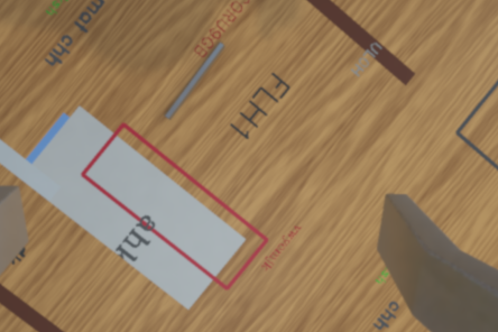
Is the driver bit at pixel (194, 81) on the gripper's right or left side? With respect to the fingers, the driver bit at pixel (194, 81) is located on the left.
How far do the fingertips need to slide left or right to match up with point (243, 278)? The sideways correction needed to align the end effector with point (243, 278) is 0.7 in to the right.
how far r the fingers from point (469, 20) Measured from the fingertips, point (469, 20) is 13.9 in away.
